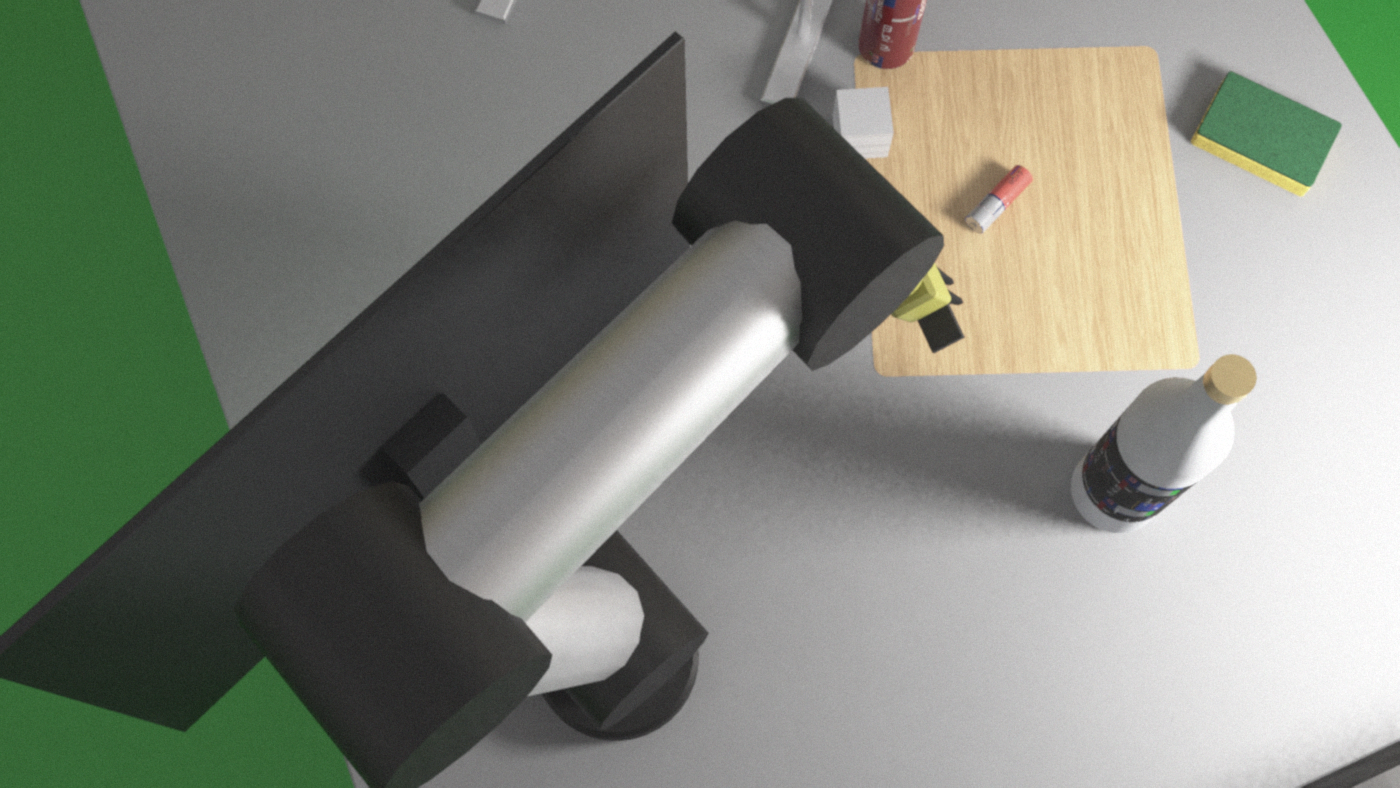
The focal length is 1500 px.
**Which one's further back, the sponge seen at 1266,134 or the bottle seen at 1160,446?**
The sponge

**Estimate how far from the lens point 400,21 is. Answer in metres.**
1.42 m

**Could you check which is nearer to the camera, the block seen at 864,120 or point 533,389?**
Point 533,389

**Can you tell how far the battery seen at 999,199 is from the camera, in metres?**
1.34 m

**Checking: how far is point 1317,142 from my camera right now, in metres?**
1.35 m

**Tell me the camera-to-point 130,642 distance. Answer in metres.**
0.91 m

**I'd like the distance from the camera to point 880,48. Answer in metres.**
1.37 m

